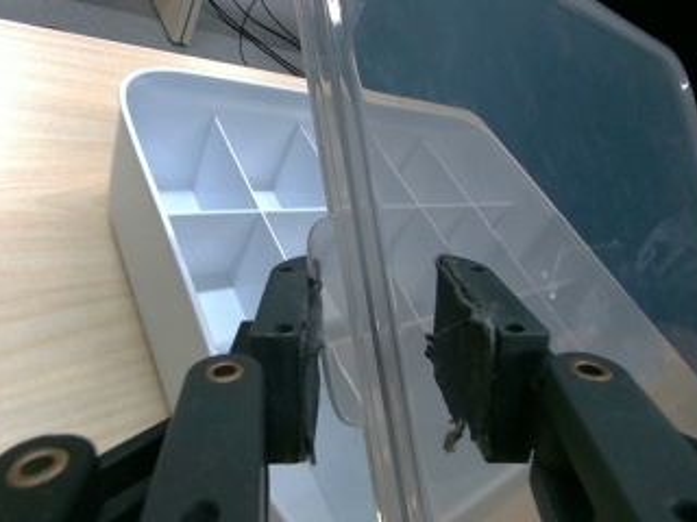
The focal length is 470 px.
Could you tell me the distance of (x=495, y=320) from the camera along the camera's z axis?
7.8 cm

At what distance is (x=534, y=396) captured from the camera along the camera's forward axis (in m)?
0.076

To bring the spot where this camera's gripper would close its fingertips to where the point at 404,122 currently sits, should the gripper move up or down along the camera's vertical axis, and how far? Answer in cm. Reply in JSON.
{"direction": "up", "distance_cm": 5.7}

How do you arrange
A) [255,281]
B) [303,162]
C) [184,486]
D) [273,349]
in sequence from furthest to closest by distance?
[303,162] → [255,281] → [273,349] → [184,486]

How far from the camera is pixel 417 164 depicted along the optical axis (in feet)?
0.568

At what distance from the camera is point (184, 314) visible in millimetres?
174

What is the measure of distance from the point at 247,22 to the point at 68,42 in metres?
1.732

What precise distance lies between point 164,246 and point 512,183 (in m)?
0.145

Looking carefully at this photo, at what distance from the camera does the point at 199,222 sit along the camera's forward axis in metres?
0.225

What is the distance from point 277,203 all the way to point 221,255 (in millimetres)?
94

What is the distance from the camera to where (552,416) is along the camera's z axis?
0.069 meters

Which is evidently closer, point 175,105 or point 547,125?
point 547,125

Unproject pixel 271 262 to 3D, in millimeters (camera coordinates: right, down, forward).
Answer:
(-39, 1, 238)

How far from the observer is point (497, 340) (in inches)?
2.94

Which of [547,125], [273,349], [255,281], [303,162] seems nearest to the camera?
[273,349]

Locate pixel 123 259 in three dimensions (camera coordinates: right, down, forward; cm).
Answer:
(-12.0, -0.1, 24.9)

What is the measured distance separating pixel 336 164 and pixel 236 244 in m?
0.164

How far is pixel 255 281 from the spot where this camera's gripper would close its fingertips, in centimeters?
14.9

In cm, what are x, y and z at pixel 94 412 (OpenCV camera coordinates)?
(-10.8, 6.5, 19.9)

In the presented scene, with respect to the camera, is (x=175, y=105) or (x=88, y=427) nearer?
(x=88, y=427)

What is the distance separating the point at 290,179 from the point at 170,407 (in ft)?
0.566

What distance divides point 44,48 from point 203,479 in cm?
36.6

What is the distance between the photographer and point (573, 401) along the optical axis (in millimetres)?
63

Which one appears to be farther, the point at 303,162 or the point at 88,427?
the point at 303,162

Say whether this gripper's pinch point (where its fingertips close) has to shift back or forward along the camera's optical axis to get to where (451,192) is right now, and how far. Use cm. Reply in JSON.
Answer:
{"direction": "forward", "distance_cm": 6.9}

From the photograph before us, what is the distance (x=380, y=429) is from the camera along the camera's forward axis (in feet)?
0.291

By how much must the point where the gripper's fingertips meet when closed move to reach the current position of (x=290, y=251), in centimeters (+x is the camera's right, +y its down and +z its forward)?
(-4.1, -1.3, 16.1)
